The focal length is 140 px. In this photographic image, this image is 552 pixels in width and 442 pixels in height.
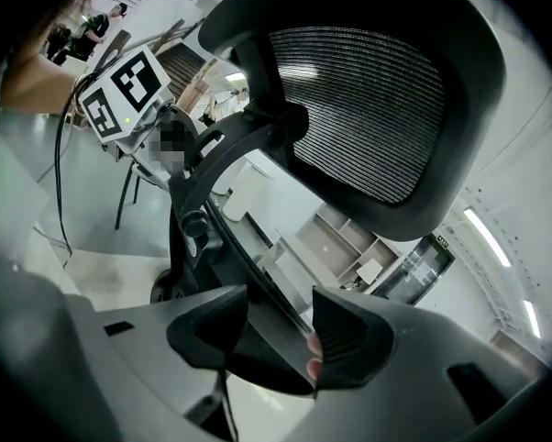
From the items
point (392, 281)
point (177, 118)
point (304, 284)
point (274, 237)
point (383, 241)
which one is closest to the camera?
point (177, 118)

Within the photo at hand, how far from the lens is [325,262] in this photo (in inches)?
54.53

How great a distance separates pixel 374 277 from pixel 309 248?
0.702 m

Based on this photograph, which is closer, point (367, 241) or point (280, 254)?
point (367, 241)

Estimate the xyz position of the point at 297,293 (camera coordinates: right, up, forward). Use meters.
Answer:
(0.231, -0.782, 1.379)

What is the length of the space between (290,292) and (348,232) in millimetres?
857

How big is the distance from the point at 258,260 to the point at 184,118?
1.472 metres

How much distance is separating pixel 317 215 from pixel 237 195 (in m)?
0.989

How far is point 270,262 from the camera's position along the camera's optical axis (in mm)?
1541

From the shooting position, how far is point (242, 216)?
186.7 cm

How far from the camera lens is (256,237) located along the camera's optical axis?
184.9 cm

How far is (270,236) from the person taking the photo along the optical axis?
71.51 inches

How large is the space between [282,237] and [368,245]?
0.810m

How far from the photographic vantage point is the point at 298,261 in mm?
1104

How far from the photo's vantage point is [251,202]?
1.761m

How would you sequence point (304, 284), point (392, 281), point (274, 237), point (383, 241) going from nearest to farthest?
point (383, 241) < point (304, 284) < point (274, 237) < point (392, 281)

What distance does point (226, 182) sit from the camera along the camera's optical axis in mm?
2093

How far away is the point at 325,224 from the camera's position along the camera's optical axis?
143.8cm

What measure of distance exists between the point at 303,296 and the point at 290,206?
1.056 meters

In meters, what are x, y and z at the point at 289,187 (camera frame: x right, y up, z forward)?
(0.174, 0.437, 1.772)

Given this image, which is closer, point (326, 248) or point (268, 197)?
point (326, 248)

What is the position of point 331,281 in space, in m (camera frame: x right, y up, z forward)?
(0.493, -0.535, 1.132)

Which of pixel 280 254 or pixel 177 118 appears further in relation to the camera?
pixel 280 254
